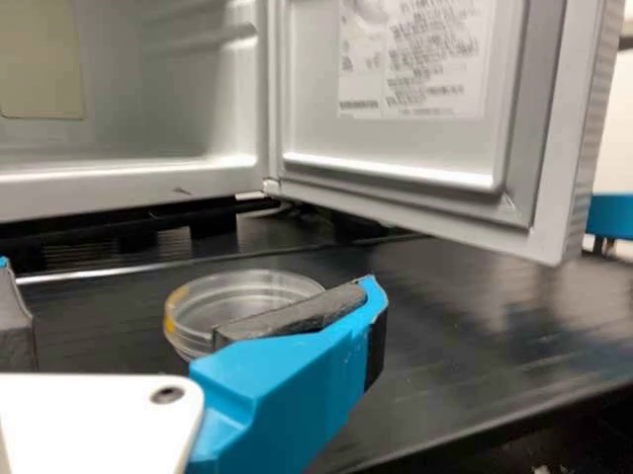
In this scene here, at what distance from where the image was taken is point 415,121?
0.350m

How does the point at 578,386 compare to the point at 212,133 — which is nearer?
the point at 578,386

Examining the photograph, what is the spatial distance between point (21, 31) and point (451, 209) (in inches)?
23.41

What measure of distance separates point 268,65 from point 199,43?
0.138 meters

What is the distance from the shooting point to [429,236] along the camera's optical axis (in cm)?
50.8

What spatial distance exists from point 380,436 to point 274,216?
427 millimetres

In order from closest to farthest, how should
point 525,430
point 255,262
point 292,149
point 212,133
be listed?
1. point 525,430
2. point 255,262
3. point 292,149
4. point 212,133

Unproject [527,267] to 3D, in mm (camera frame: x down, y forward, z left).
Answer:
(31, 407, -196)

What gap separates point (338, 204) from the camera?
0.447 meters

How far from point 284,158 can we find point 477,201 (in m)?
0.253

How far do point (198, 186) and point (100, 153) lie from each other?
0.903 feet

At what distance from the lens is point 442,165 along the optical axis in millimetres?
334

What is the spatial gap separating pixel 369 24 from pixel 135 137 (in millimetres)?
477

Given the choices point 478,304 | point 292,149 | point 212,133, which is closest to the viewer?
point 478,304

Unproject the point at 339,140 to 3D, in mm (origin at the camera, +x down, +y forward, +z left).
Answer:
(-91, 434, -26)

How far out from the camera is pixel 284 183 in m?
0.529

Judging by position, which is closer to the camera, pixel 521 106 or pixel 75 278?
pixel 521 106

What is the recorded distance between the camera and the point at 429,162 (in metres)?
0.344

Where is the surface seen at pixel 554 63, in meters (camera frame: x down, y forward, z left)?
(-0.099, 0.261, -0.141)

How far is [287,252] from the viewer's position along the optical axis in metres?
0.442

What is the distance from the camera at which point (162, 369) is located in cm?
23.3

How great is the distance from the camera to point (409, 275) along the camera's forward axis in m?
0.381

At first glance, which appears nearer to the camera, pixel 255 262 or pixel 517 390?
pixel 517 390
